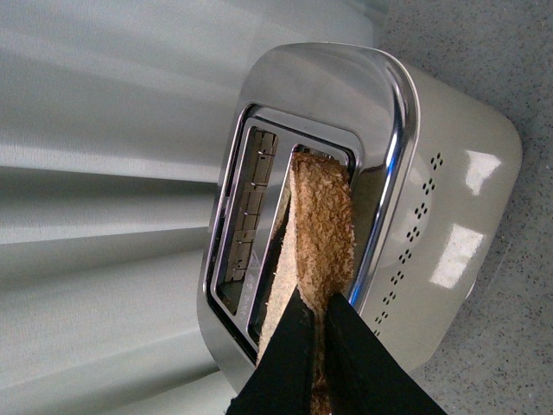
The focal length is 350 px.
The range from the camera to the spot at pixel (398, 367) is 6.7 centimeters.
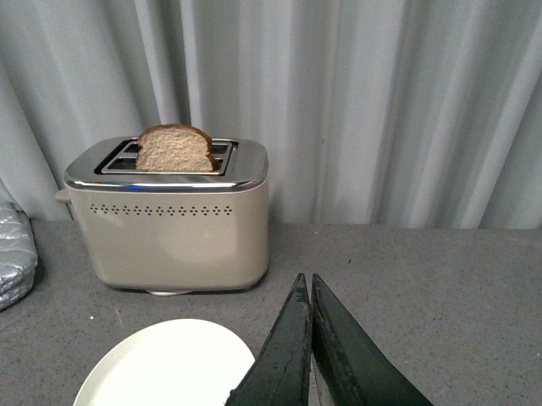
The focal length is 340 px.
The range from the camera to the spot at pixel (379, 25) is 47.2 centimeters.
